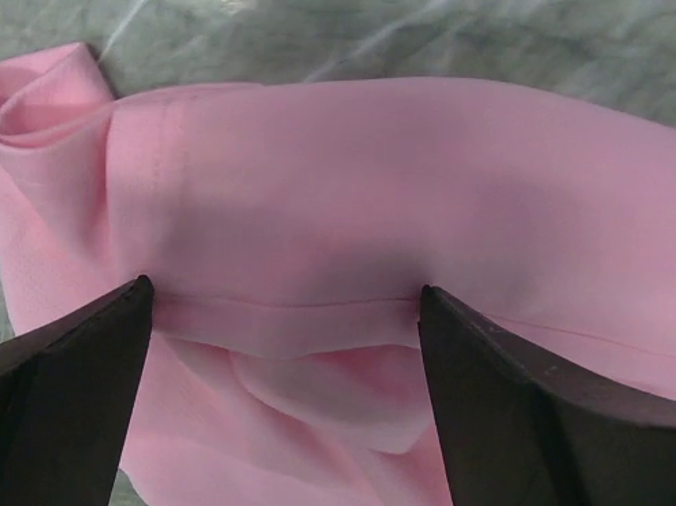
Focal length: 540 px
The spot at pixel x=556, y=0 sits 6 inches from the camera.
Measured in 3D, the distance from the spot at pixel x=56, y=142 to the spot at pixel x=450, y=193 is 4 inches.
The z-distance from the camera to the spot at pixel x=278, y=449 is 7 inches.
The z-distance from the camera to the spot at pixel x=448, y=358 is 5 inches.
